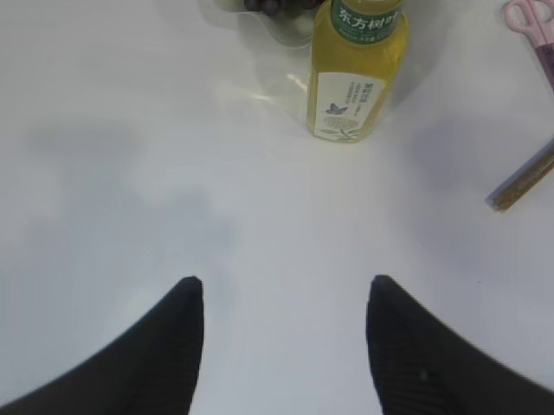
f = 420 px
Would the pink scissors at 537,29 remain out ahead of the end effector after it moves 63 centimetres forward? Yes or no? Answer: no
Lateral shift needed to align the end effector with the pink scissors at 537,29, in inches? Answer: right 9 inches
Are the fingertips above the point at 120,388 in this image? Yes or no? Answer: yes
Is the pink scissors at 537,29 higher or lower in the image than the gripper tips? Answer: higher
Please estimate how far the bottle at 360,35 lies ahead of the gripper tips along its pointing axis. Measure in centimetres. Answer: 15 centimetres
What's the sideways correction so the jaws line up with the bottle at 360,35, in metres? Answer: right 0.04 metres
